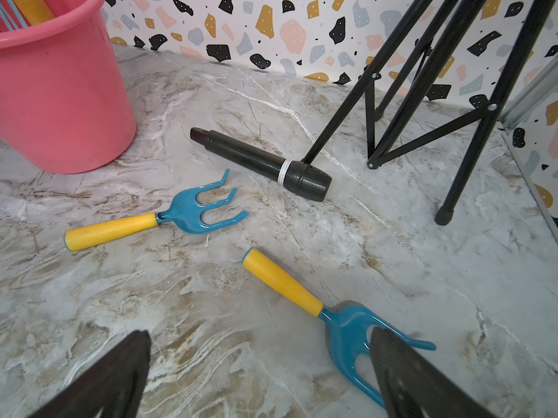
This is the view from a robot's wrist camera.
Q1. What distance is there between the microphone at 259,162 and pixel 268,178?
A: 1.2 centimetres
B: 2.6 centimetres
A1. B

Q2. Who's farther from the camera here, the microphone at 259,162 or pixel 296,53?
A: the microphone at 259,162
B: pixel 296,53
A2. B

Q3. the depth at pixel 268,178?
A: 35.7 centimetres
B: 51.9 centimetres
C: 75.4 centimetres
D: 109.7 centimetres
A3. A

